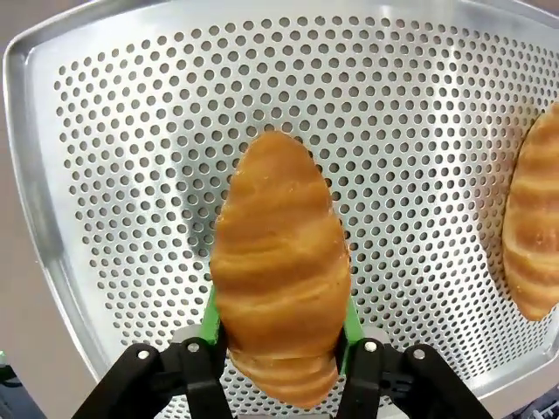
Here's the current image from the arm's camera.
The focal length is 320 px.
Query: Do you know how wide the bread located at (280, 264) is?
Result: 5 centimetres
